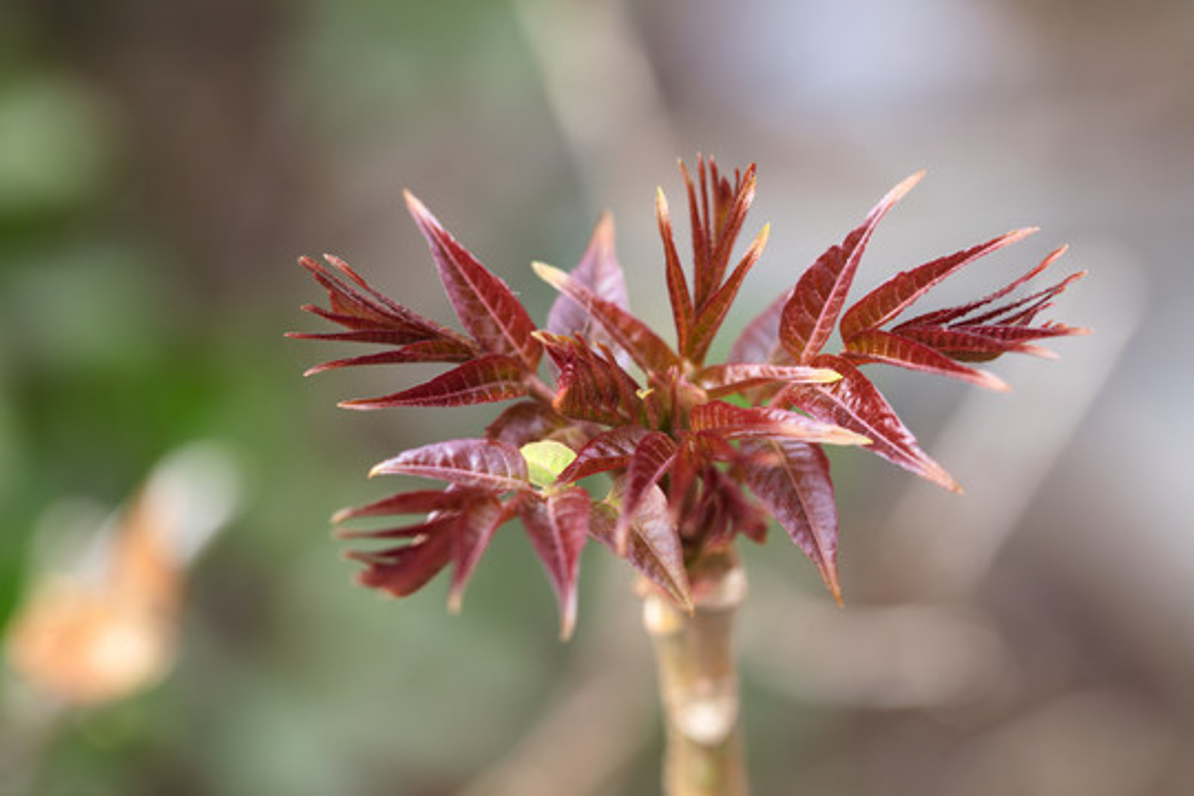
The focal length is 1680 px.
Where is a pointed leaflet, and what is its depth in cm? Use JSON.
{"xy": [914, 286], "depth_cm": 18.6}
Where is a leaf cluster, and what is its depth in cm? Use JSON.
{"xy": [657, 396], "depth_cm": 19.1}
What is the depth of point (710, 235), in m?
0.194
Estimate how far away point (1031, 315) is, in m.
0.187
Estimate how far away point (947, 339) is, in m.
0.186
